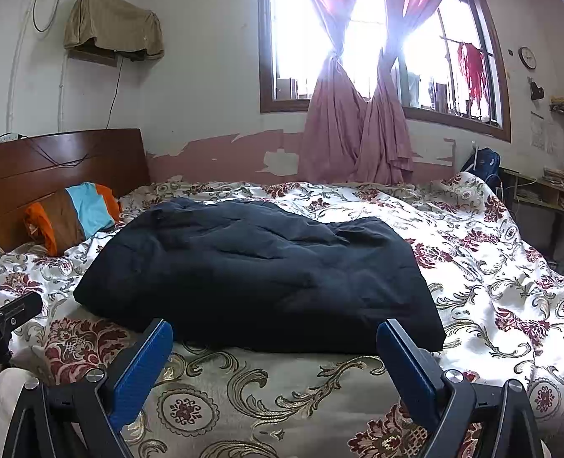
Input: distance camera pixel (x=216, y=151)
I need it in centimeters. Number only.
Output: 158.5
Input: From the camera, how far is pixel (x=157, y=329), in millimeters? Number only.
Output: 94
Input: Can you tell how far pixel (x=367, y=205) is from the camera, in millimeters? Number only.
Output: 781
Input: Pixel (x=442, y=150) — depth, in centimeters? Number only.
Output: 135.4
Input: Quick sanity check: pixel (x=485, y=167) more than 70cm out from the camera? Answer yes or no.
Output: Yes.
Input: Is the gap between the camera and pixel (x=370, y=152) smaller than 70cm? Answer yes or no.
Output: No.
